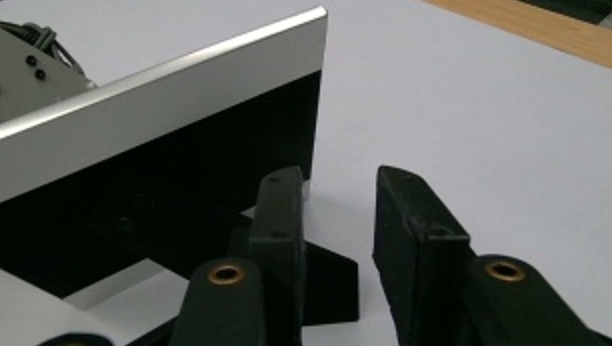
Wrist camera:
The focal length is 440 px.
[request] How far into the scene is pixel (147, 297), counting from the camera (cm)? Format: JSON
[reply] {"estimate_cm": 25.9}
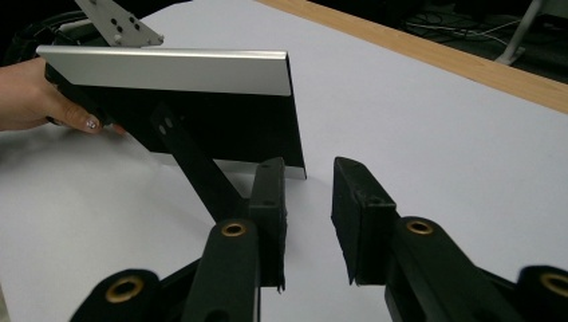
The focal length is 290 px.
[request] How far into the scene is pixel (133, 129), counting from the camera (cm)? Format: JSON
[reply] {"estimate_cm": 26.2}
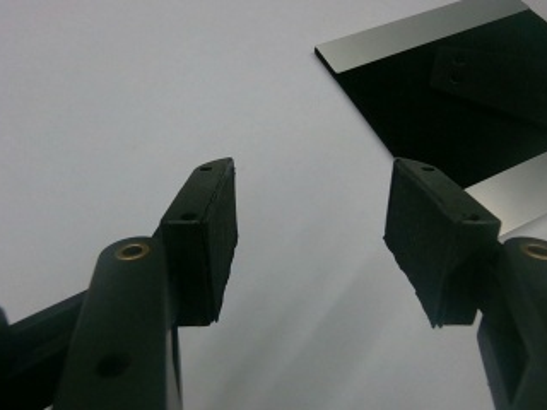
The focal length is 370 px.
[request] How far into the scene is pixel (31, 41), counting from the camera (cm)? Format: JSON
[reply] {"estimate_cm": 25.7}
